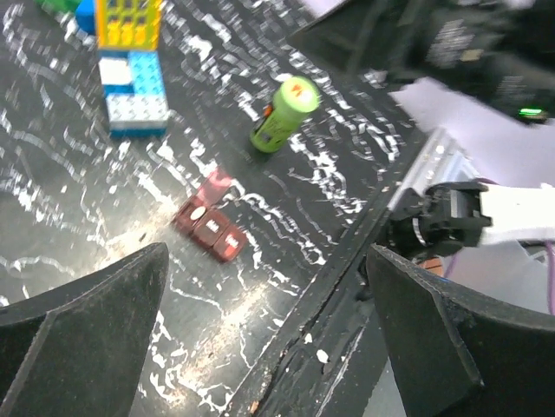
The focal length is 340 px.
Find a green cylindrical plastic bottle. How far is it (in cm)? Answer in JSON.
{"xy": [296, 100], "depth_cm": 40.4}
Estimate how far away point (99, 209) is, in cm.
37.5
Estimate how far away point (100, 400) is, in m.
0.09
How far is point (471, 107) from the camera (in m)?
0.63
